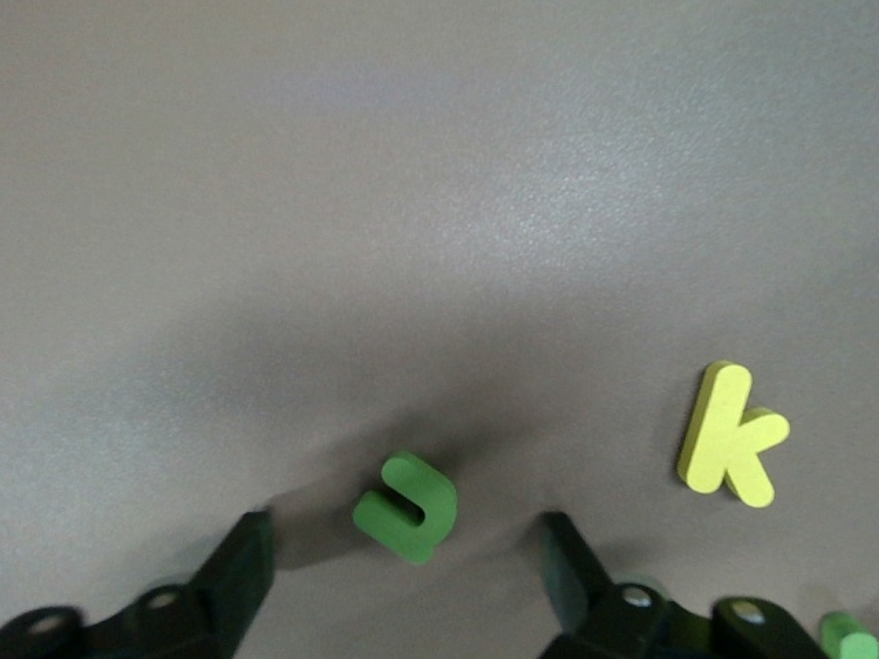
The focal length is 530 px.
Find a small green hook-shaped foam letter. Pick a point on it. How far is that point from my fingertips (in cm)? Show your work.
Where the fingertips would meet: pixel (407, 525), depth ≈ 16.4 cm
Small green hook-shaped foam letter: pixel (409, 536), depth ≈ 14.3 cm
Ahead = object depth - fingertip depth = 14.3 - 16.4 = -2.1 cm
Right of the fingertips ≈ 0.2 cm
Down from the fingertips ≈ -0.5 cm
Straight-line distance = √(ahead² + right² + down²) = √((-2.1)² + 0.2² + (-0.5)²) = 2.2 cm
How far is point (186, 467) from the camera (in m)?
0.15
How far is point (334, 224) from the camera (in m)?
0.14
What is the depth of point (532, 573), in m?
0.15
